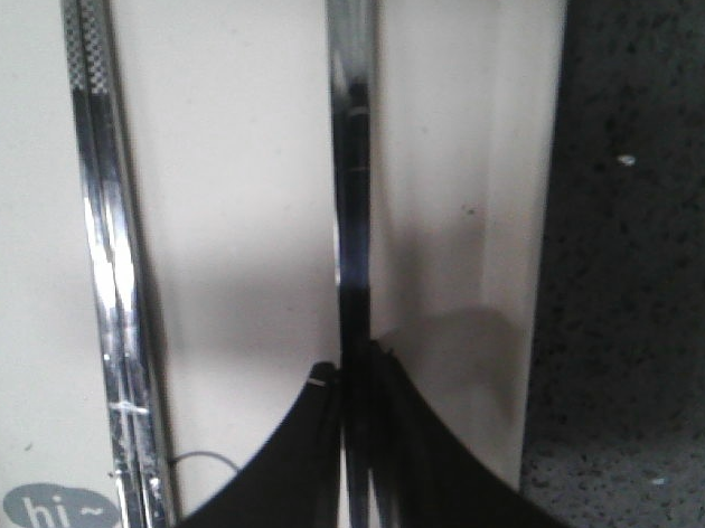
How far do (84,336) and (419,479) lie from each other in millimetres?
92

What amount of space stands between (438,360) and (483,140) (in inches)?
1.94

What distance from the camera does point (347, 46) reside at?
10.6 cm

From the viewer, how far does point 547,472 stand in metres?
0.132

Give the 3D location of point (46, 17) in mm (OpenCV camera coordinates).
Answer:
(-62, -50, 111)

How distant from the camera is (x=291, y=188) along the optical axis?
11.7 cm

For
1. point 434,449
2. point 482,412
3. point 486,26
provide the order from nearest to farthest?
point 434,449
point 486,26
point 482,412

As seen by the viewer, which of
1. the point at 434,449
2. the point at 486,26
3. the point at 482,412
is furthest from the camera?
the point at 482,412

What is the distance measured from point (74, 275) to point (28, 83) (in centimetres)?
4.2

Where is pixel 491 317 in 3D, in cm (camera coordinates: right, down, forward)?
(3.0, 1.2, 12.1)

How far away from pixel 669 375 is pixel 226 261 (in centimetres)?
10.1

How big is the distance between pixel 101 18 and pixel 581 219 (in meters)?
0.105

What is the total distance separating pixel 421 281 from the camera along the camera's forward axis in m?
0.120

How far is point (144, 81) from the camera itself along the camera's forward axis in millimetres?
113

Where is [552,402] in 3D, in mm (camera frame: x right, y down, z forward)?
(45, 31, 127)

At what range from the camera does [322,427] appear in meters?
0.087

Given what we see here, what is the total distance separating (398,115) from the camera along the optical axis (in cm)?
11.1

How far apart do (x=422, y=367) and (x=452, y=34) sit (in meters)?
0.070

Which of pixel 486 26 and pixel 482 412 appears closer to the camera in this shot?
pixel 486 26

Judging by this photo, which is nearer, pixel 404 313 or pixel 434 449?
pixel 434 449

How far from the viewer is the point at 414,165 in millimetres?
113

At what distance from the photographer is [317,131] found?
4.44 inches

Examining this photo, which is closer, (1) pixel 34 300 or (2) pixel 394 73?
(2) pixel 394 73
